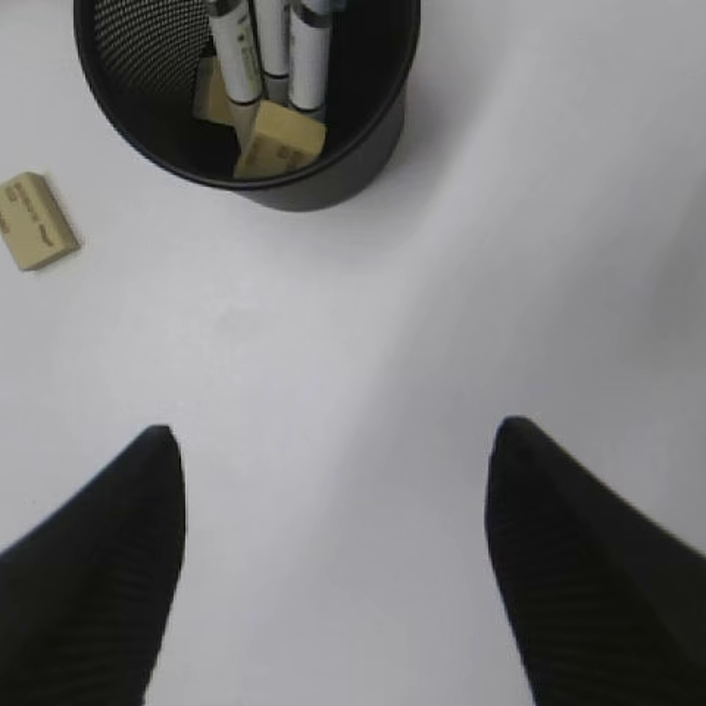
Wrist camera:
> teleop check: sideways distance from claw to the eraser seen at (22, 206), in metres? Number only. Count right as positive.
-0.111
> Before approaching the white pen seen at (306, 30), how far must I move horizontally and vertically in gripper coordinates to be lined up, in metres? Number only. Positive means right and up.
[-0.006, 0.066]
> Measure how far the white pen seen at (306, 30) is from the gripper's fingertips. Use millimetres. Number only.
116
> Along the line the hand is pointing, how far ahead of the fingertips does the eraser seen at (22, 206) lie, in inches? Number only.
6.3
